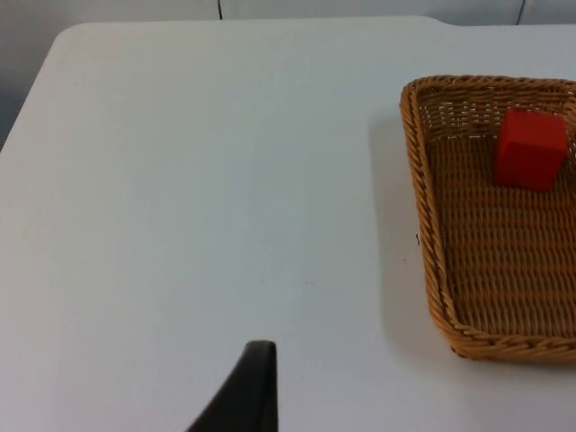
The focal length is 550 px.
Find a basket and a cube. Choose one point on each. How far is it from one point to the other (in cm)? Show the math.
Basket: pixel (423, 207), depth: about 43.5 cm
Cube: pixel (531, 148), depth: about 47.3 cm
Difference in the image plane: about 11.2 cm
Depth difference = 47.3 - 43.5 = 3.8 cm
Straight-line distance = sqrt(difference in the image plane^2 + depth difference^2) = sqrt(11.2^2 + 3.8^2) = 11.8 cm
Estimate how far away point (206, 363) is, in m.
0.42
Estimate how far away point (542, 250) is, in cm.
46.5
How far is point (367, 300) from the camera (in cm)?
45.5
